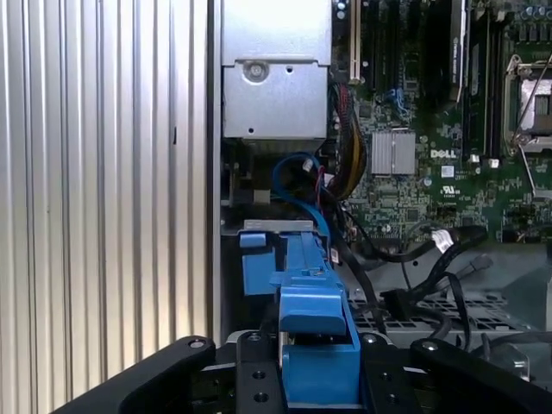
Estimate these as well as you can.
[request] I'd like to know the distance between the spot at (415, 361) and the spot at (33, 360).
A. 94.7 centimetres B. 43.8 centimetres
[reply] B
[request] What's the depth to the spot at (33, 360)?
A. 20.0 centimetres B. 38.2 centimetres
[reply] B
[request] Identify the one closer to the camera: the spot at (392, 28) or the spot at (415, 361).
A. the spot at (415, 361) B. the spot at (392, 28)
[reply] A
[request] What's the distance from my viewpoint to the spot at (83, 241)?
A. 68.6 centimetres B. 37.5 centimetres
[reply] B
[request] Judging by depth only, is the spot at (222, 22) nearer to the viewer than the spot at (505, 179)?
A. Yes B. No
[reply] A
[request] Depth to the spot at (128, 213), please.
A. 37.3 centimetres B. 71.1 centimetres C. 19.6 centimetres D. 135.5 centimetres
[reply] A
